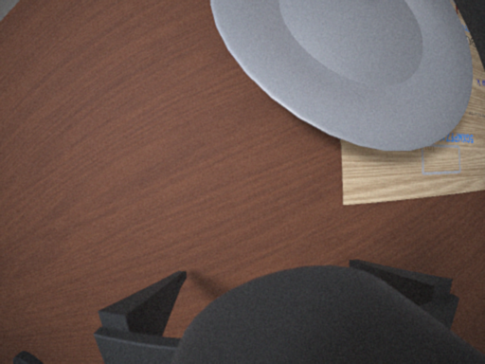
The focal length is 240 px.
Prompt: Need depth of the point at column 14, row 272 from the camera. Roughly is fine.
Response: Looks like 15 centimetres.

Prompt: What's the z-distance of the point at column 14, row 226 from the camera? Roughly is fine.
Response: 15 centimetres from the camera.

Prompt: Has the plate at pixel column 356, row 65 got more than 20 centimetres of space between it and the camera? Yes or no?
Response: No

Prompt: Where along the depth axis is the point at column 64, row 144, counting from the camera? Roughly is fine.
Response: About 14 centimetres from the camera.

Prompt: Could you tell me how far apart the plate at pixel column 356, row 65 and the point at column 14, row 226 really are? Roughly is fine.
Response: Close to 31 centimetres.

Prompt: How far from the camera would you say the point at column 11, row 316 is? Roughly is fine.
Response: Roughly 16 centimetres.

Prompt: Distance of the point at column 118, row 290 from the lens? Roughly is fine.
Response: The point at column 118, row 290 sits about 15 centimetres away.

